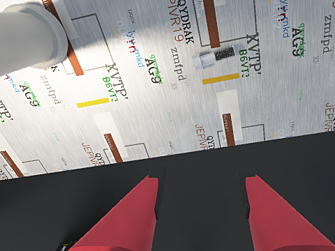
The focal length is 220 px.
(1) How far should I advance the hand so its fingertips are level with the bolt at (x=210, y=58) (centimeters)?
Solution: 24 centimeters
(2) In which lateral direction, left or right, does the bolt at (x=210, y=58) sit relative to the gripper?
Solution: right
